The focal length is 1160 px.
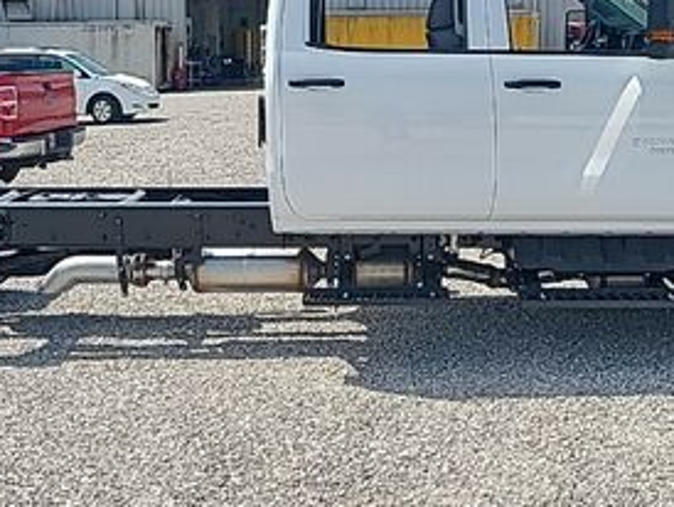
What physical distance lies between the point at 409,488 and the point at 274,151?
7.03ft

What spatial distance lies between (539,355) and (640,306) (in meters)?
0.61

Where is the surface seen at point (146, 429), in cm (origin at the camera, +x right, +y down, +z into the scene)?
(-85, 78, 530)

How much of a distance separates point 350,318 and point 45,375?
196 centimetres

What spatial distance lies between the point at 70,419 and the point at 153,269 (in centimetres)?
138

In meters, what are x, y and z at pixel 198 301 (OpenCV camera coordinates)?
(-0.92, 0.31, 7.74)

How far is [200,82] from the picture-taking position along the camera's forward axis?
40.1m

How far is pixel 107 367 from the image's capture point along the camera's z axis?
625 cm

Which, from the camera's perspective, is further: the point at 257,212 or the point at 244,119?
the point at 244,119

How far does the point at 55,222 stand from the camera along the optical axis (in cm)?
651

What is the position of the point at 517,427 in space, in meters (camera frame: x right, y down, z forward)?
(0.81, 0.77, 5.32)

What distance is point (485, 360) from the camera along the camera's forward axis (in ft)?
20.9

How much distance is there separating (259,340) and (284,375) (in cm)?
69

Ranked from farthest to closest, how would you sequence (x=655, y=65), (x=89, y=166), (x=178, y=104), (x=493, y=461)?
(x=178, y=104)
(x=89, y=166)
(x=655, y=65)
(x=493, y=461)

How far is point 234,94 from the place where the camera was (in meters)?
35.3

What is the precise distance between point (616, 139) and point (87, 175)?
9.48m

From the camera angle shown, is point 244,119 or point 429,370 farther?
point 244,119

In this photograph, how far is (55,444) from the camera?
202 inches

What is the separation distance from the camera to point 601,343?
22.1 ft

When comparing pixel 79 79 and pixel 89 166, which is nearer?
pixel 89 166

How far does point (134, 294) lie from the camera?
8.01 meters

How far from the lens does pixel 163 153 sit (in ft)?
56.1

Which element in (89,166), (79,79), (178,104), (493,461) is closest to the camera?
(493,461)
